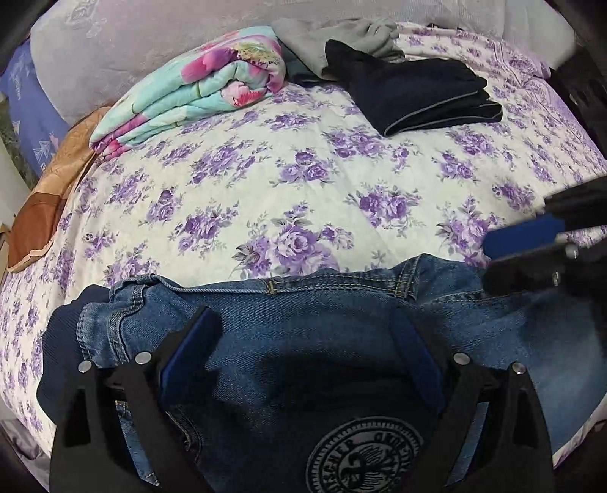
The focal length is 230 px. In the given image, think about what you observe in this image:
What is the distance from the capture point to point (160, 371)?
0.212 feet

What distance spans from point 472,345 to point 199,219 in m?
0.228

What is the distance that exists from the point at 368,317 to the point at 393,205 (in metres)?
0.104

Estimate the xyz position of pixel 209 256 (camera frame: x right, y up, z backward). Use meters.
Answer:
(-0.070, -0.005, -0.170)

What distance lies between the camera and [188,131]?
31.2 cm

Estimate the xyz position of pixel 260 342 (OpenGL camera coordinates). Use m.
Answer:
(-0.021, -0.048, -0.113)

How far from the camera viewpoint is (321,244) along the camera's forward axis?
6.05 inches

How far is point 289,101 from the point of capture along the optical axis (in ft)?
0.970

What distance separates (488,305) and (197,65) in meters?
0.467

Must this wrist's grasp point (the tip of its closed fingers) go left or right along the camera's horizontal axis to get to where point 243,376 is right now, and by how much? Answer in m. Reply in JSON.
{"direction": "left", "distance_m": 0.029}

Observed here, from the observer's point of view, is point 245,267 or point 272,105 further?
point 272,105

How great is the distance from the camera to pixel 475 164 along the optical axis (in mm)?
195

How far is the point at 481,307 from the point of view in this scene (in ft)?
0.350

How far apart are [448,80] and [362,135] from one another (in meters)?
0.213

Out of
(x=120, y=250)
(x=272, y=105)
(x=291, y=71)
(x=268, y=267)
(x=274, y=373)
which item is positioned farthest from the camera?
(x=291, y=71)

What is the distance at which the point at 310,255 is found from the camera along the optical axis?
150mm

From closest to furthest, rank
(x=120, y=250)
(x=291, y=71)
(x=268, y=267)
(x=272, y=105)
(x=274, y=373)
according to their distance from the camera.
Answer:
(x=274, y=373), (x=268, y=267), (x=120, y=250), (x=272, y=105), (x=291, y=71)

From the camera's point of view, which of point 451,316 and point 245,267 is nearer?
point 451,316

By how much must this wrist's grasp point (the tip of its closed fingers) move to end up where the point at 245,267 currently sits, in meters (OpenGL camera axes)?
(-0.038, 0.022, -0.024)

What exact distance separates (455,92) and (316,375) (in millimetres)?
385

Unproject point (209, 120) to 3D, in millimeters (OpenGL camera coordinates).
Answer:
(-149, 210, -318)

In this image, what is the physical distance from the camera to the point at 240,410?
0.096m

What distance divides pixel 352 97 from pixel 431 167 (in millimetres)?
177

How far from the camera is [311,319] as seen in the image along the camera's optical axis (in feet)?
0.388

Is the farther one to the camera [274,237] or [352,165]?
[352,165]

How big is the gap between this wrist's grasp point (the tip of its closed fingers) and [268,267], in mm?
37

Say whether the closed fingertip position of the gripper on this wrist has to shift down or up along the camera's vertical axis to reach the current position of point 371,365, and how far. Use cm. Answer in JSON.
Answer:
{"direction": "down", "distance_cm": 2.3}
